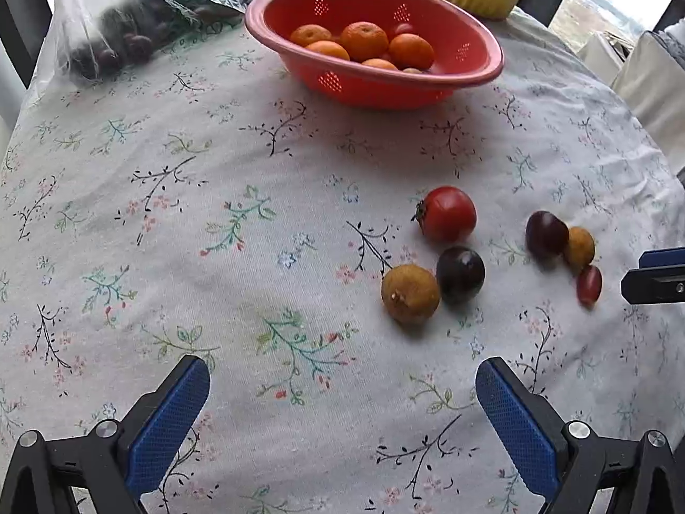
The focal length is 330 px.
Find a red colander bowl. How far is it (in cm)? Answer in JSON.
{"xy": [470, 57], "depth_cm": 21.2}
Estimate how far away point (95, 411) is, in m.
0.120
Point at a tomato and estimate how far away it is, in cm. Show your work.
Location: (446, 216)
Edge pixels: (429, 192), (463, 238)
Size in the image = sqrt((463 - 429)^2 + (238 - 192)^2) = 57 px
Actual size: about 3.0 cm
Distance from the camera = focal length * actual size / size in the image = 330 * 3.0 / 57 = 17.4 cm
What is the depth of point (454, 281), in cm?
15.4
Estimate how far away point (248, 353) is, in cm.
14.3
